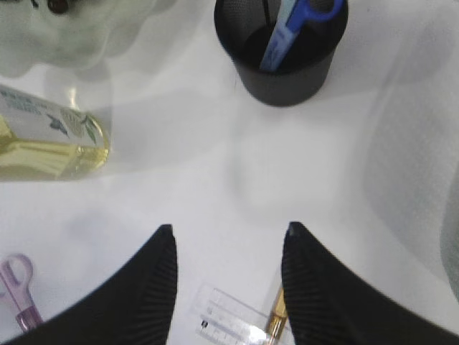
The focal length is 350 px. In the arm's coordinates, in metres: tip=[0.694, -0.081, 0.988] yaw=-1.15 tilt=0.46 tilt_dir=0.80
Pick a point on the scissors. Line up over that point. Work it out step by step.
Scissors: at (16, 296)
Where the gripper would land: (262, 186)
Gap right in the picture: about -0.235 m
Gap up in the picture: about -0.105 m
Picture right, in the arm's axes = (cos(yaw), sin(yaw)) = (cos(-1.15), sin(-1.15)) = (0.408, -0.913)
Picture up, in the arm's axes = (-sin(yaw), cos(yaw)) = (0.913, 0.408)
Move = gap right * picture right + gap up * picture up = -0.235 * (0.408, -0.913) + (-0.105) * (0.913, 0.408) = (-0.192, 0.172) m
Goal = tip + move = (0.694, -0.081) + (-0.192, 0.172) = (0.502, 0.091) m
Distance to move = sqrt((-0.192)^2 + 0.172^2) = 0.258 m
Already lined up (within 0.02 m)? 0.258 >= 0.02, so no
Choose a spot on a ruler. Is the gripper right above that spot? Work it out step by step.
Ruler: at (225, 321)
Where the gripper would land: (262, 186)
Gap right in the picture: about -0.032 m
Gap up in the picture: about -0.116 m
Picture right, in the arm's axes = (cos(yaw), sin(yaw)) = (cos(-1.15), sin(-1.15)) = (0.408, -0.913)
Picture up, in the arm's axes = (-sin(yaw), cos(yaw)) = (0.913, 0.408)
Move = gap right * picture right + gap up * picture up = -0.032 * (0.408, -0.913) + (-0.116) * (0.913, 0.408) = (-0.119, -0.018) m
Goal = tip + move = (0.694, -0.081) + (-0.119, -0.018) = (0.575, -0.099) m
Distance to move = sqrt((-0.119)^2 + (-0.018)^2) = 0.120 m
Lined up (within 0.02 m)? 0.120 >= 0.02, so no
